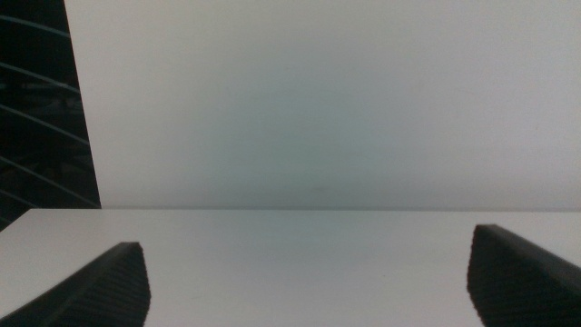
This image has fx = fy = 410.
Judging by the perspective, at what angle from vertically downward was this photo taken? 69 deg
